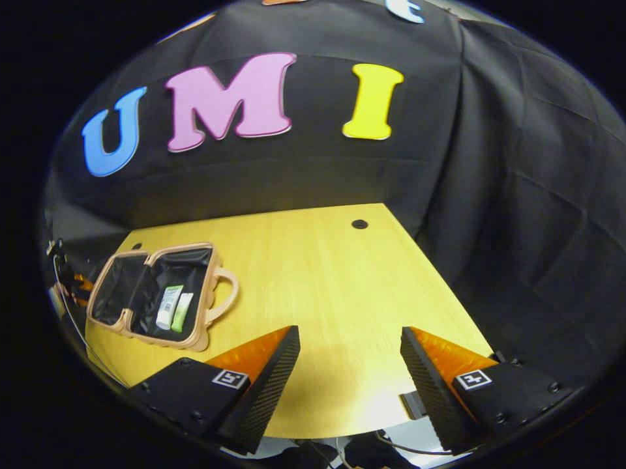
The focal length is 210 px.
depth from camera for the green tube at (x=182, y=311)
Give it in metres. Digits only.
0.380

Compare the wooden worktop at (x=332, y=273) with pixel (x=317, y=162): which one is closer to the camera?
wooden worktop at (x=332, y=273)

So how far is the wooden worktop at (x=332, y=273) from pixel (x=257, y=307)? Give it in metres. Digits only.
0.203

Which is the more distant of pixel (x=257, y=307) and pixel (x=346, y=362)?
pixel (x=257, y=307)

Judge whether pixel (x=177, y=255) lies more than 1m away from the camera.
Nope

